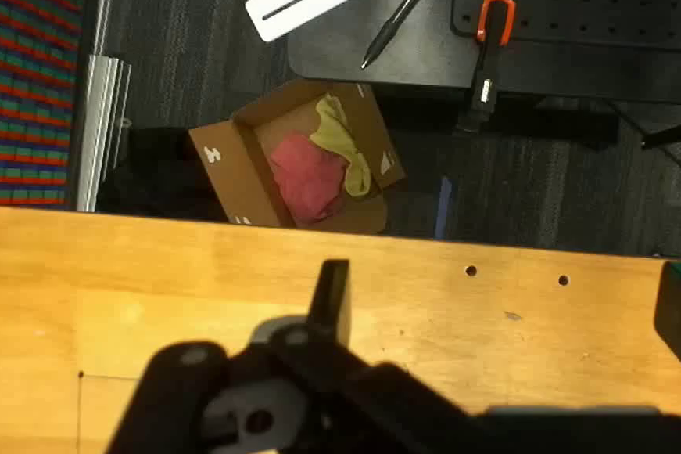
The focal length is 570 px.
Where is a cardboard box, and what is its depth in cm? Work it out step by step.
Location: (237, 142)
Edge pixels: (221, 203), (388, 135)
Apparent size = sqrt((388 - 221)^2 + (203 - 135)^2) = 180 px
Real size: about 39.1 cm
Depth = focal length * real size / apparent size = 570 * 39.1 / 180 = 123.8 cm
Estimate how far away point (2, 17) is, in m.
1.076
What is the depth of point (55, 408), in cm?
52.0
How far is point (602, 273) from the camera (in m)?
0.503
